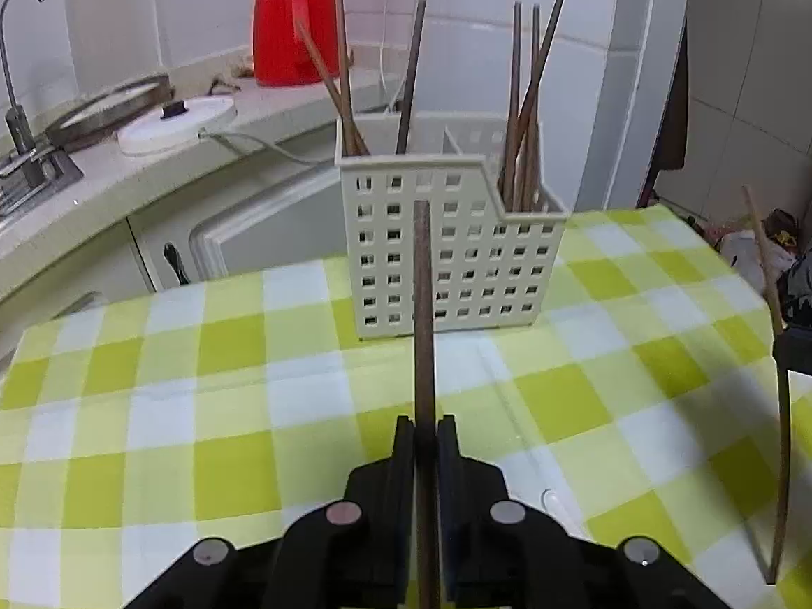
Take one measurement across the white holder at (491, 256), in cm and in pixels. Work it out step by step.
Physical size ≈ 16.0 cm
Edges: (446, 113), (463, 329)
Size in the image = √((463 - 446)² + (329 - 113)²) = 217 px
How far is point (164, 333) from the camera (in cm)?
31.9
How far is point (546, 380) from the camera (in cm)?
30.5
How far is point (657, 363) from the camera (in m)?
0.319
